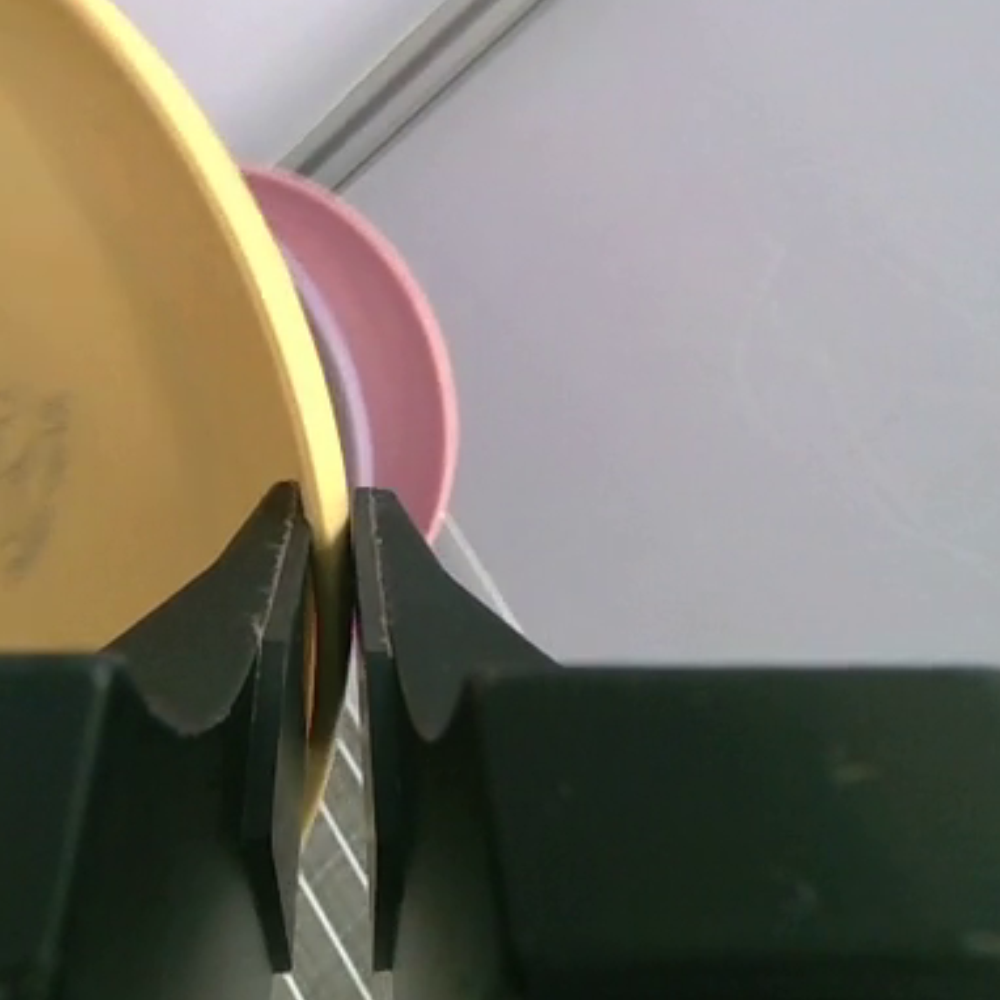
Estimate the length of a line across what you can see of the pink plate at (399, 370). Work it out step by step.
Physical size ≈ 13.4 cm
Edges: (321, 189), (437, 531)
Size in the image = √((437 − 321)² + (531 − 189)²) = 361 px
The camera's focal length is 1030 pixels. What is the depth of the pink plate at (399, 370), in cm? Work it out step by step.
Distance from the camera = focal length × physical size ÷ size in the image = 1030 × 13.4 ÷ 361 = 38.2 cm
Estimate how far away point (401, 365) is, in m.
0.383
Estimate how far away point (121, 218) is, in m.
0.158
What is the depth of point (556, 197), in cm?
53.3
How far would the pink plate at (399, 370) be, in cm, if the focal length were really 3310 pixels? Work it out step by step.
Distance from the camera = focal length × physical size ÷ size in the image = 3310 × 13.4 ÷ 361 = 122.9 cm
